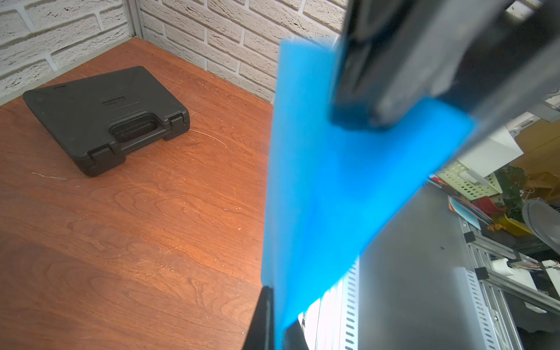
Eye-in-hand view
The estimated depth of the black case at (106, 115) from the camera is 39.4 centimetres.
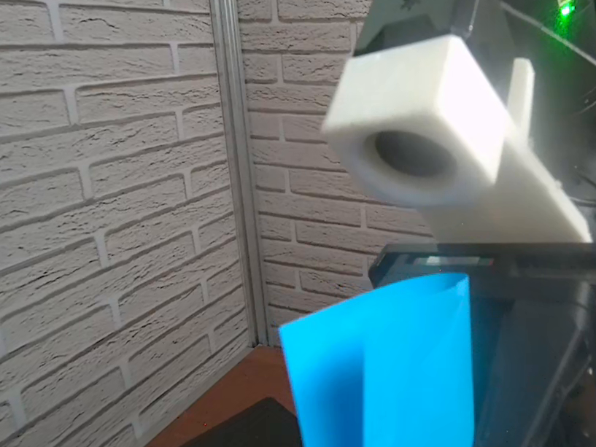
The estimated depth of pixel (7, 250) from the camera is 67.0 centimetres.
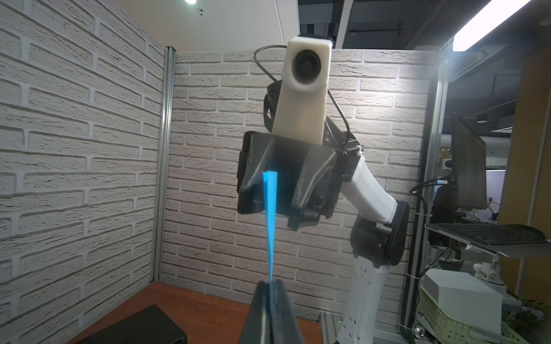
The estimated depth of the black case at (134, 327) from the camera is 52.0 centimetres.
